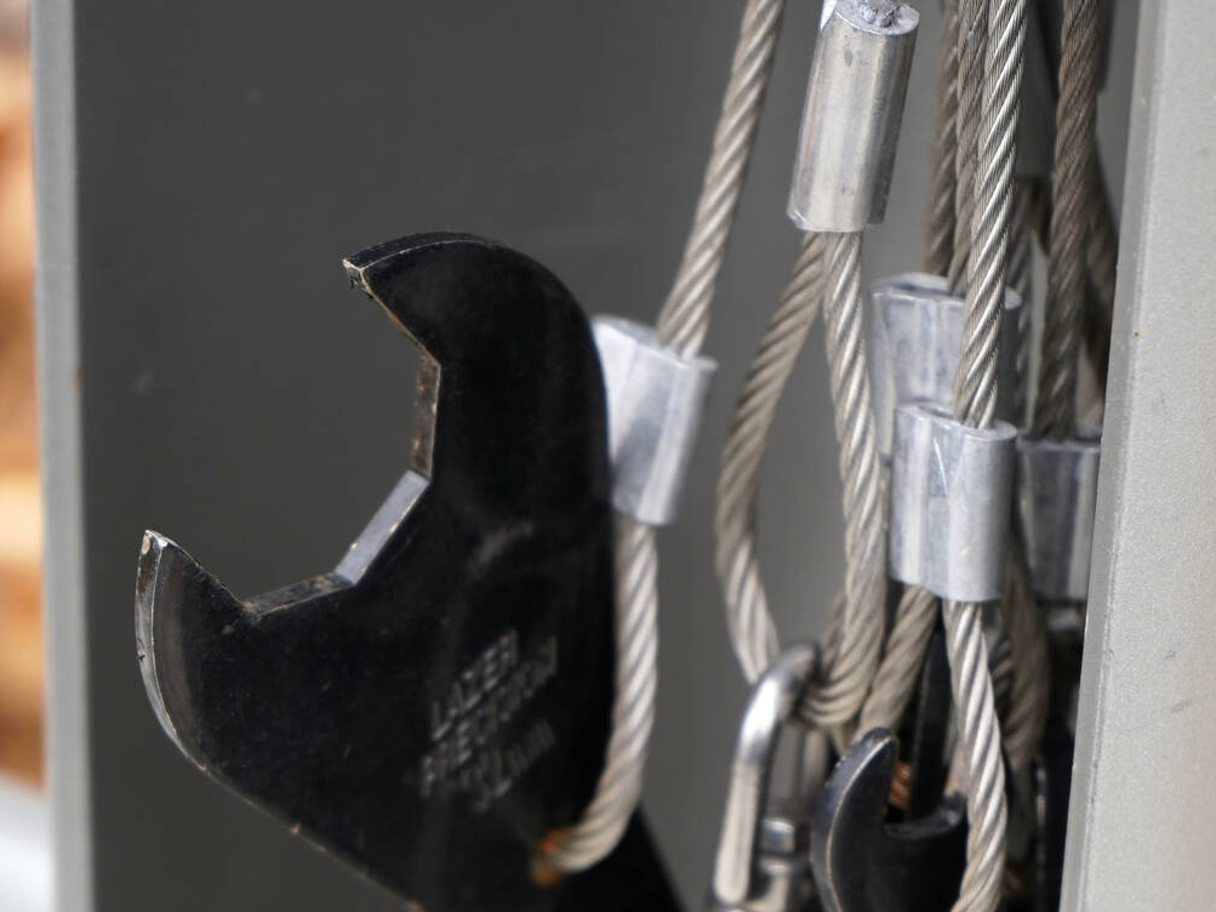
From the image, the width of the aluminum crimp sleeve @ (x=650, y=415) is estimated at 1.0 cm.
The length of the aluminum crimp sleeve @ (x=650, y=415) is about 2.1 cm.
